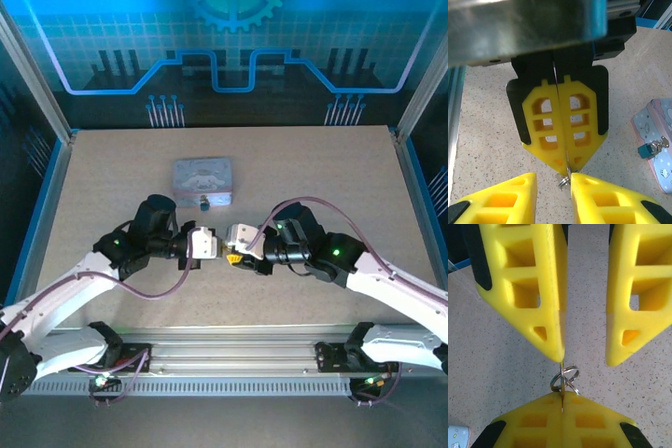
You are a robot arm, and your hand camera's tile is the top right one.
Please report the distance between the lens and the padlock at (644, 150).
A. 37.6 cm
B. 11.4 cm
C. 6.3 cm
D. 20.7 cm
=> A.
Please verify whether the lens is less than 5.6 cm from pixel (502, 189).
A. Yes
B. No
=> B.
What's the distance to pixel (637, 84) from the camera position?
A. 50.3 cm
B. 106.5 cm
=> A.
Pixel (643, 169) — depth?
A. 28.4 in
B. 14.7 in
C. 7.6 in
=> B.
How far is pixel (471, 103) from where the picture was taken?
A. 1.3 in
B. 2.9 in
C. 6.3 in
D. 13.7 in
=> D.
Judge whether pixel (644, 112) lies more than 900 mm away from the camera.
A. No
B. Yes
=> A.
